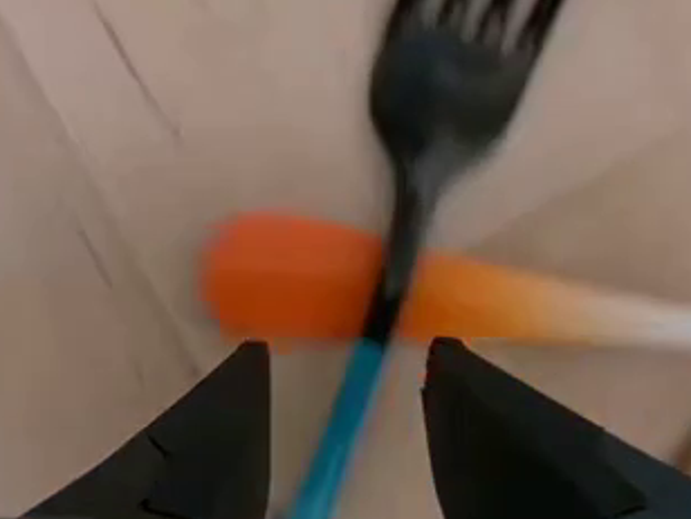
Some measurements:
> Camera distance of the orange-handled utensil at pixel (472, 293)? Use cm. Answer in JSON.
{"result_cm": 12.3}
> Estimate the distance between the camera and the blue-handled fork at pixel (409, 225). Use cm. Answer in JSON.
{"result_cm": 12.3}
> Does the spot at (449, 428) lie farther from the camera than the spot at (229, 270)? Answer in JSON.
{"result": false}
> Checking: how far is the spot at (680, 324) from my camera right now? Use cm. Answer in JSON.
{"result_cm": 13.0}
